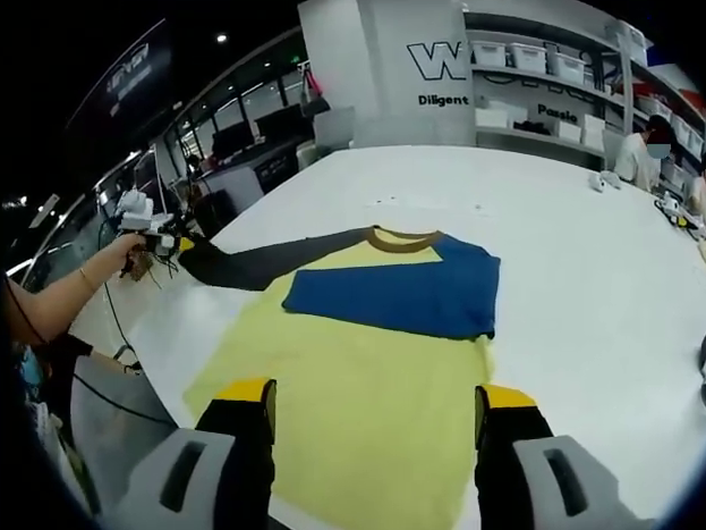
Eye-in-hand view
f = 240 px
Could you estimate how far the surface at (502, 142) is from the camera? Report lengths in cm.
Roughly 180.6 centimeters

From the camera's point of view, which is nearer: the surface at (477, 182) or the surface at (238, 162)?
The surface at (477, 182)

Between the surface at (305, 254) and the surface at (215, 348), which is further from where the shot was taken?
The surface at (305, 254)

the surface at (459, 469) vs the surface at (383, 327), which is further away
The surface at (383, 327)

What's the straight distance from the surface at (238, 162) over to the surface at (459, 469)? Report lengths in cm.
Roughly 261.2 centimeters

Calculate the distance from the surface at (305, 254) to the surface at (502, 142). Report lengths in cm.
Roughly 239.7 centimeters

